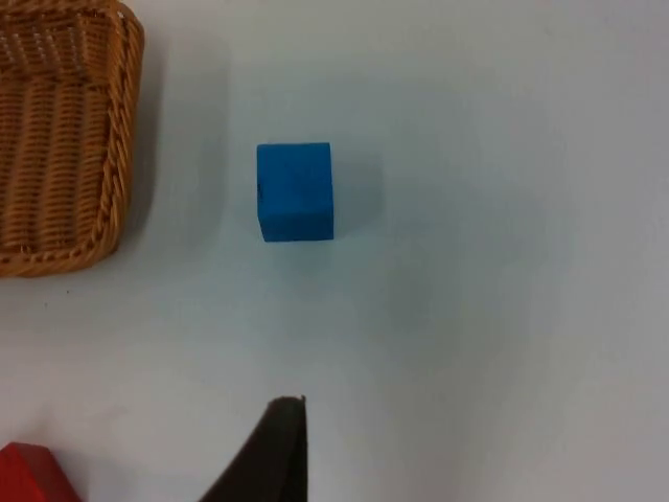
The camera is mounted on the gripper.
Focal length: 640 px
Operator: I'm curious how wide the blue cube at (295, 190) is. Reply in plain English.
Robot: Around 48 millimeters, I'd say.
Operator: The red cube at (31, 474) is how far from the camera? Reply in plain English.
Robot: It's roughly 355 millimeters from the lens.
